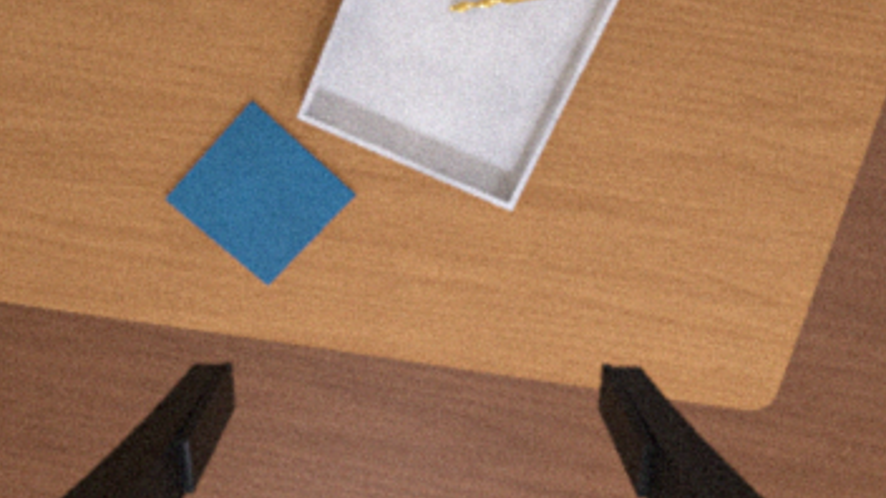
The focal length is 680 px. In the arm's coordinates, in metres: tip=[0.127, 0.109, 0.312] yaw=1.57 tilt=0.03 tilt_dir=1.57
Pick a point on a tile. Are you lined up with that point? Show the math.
Tile: at (260, 194)
Going straight down, the gripper lands at: (409, 162)
Offset right in the picture ≈ -0.098 m
Offset up in the picture ≈ -0.024 m
Picture right, in the arm's axes = (cos(yaw), sin(yaw)) = (cos(1.57), sin(1.57)) = (0.001, 1.000)
Picture up, in the arm's axes = (-sin(yaw), cos(yaw)) = (-1.000, 0.001)
Move = offset right × picture right + offset up × picture up = -0.098 × (0.001, 1.000) + (-0.024) × (-1.000, 0.001) = (0.024, -0.098) m
Goal = tip + move = (0.127, 0.109) + (0.024, -0.098) = (0.151, 0.011) m
Distance to move = √(0.024² + (-0.098)²) = 0.101 m
Lined up (within 0.02 m)? 0.101 ≥ 0.02, so no
